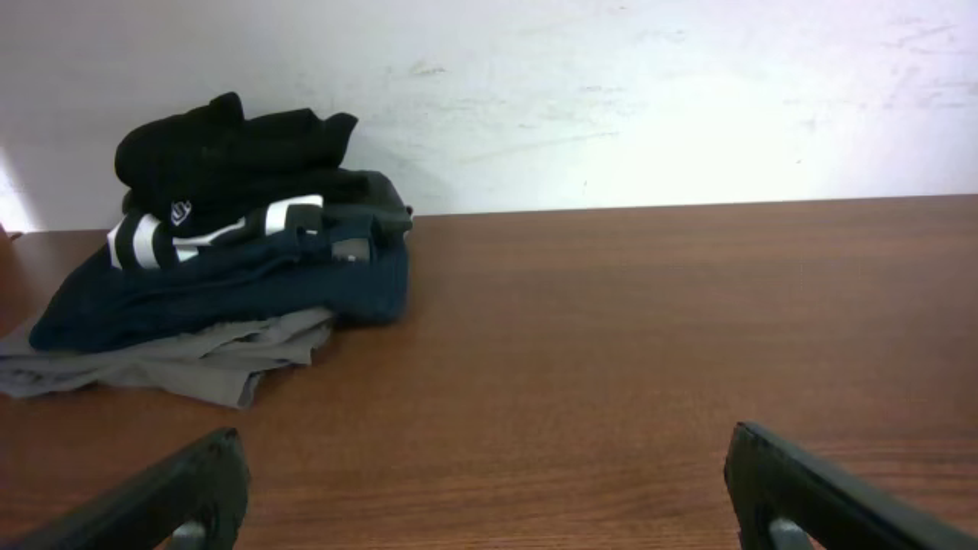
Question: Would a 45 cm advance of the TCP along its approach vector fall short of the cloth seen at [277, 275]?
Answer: No.

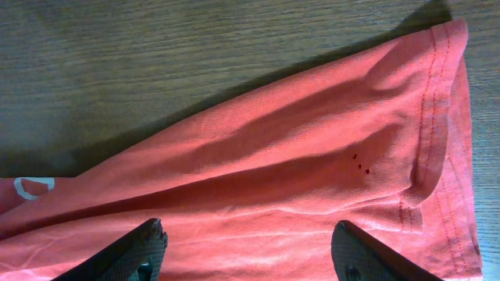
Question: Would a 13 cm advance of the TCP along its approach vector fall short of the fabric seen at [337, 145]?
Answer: No.

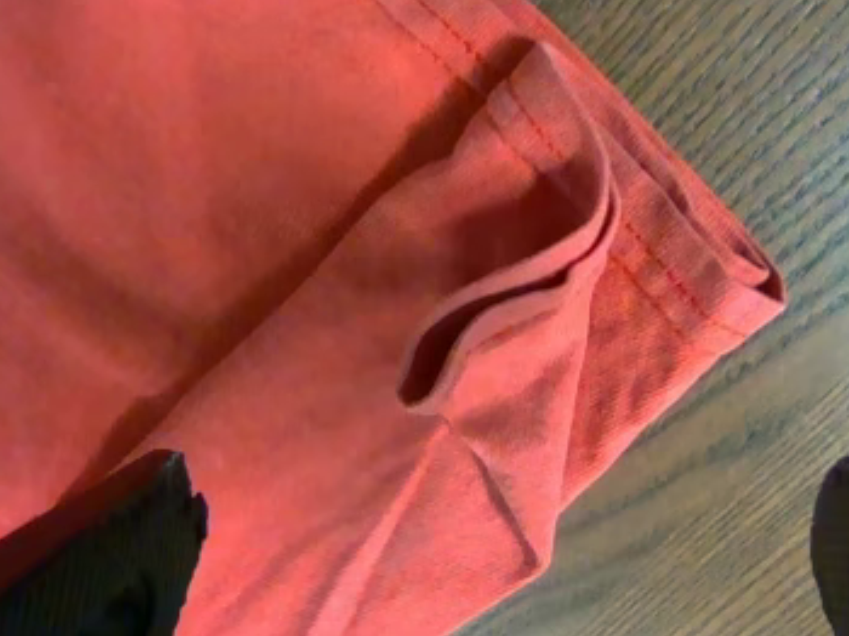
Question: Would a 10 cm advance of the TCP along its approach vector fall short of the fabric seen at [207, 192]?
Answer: No.

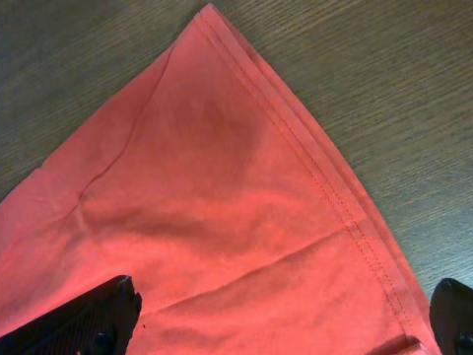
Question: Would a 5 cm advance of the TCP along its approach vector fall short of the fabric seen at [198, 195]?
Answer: Yes.

